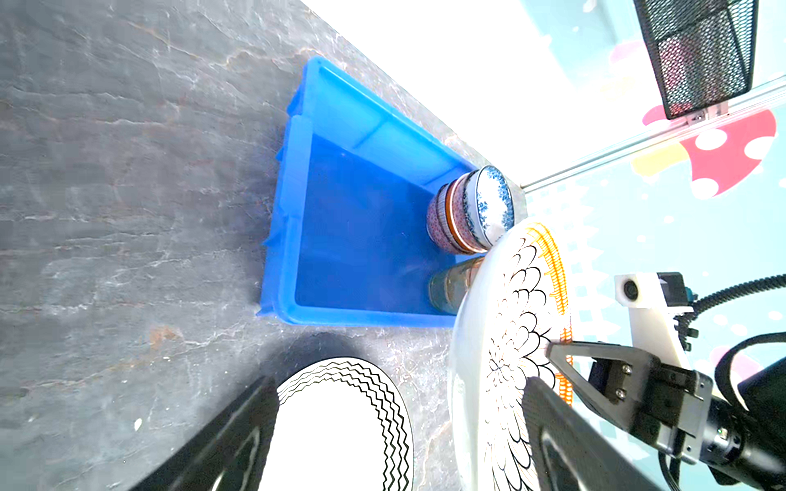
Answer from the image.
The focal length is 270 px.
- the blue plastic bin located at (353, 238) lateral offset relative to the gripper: 5.6 centimetres left
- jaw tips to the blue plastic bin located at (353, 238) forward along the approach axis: 26.7 centimetres
